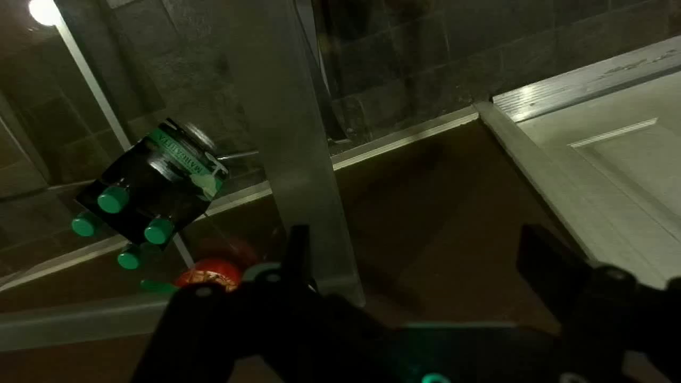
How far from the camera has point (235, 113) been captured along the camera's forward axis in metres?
1.351

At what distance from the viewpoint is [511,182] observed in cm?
93.7

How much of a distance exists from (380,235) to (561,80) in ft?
2.762

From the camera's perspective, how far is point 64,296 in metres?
1.501

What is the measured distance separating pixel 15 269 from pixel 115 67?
1.202 m

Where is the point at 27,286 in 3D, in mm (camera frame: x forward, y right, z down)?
(1682, -1359, 399)

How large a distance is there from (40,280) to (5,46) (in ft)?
3.187

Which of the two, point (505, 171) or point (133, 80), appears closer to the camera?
point (505, 171)

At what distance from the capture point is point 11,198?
1.608 metres

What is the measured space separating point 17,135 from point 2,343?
0.873m

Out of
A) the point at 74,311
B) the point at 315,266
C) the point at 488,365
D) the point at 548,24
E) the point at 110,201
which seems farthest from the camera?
the point at 548,24

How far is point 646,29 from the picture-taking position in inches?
46.68

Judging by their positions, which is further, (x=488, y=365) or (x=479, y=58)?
(x=479, y=58)

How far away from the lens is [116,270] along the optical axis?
1550 mm

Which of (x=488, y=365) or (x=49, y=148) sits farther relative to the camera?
(x=49, y=148)

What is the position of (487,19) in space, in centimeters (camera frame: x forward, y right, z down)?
(118.2, 43.7, -53.0)

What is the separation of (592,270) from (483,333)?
50 mm

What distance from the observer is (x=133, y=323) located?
0.829 metres

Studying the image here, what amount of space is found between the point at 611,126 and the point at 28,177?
2.063 m

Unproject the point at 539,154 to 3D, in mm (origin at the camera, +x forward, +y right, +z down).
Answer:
(986, 495, -101)

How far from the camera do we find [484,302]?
66.3 centimetres

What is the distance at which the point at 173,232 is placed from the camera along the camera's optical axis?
0.460m

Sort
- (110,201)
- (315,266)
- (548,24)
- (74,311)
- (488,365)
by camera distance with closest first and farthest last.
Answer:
(488,365)
(110,201)
(315,266)
(74,311)
(548,24)
